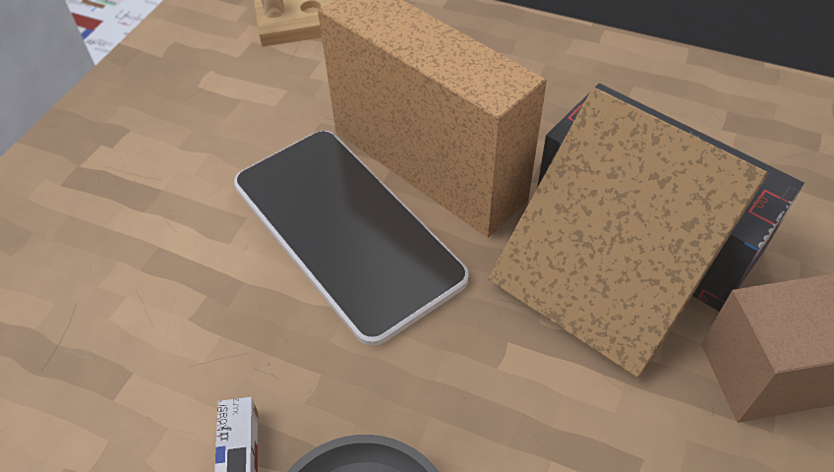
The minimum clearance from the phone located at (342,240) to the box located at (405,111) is 0.2 inches.
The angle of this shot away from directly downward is 37 degrees.
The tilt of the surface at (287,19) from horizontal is 1 degree.
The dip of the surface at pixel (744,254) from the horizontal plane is 90 degrees.
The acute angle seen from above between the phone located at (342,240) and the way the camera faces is 36 degrees.
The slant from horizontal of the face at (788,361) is 0 degrees.
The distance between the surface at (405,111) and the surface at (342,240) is 3.4 inches.
